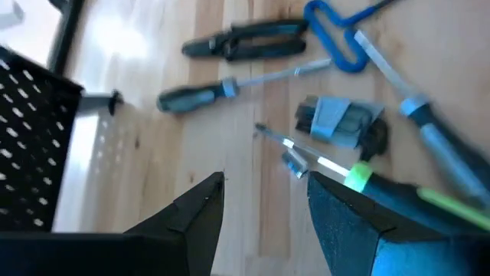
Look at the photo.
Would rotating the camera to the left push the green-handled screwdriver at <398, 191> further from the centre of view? yes
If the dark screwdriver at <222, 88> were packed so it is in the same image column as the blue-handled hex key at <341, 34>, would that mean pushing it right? yes
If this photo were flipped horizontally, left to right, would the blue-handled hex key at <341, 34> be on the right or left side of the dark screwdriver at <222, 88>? left
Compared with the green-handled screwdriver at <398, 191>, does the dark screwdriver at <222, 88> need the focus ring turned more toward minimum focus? no
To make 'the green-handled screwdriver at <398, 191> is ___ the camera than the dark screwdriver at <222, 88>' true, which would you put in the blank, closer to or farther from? closer to
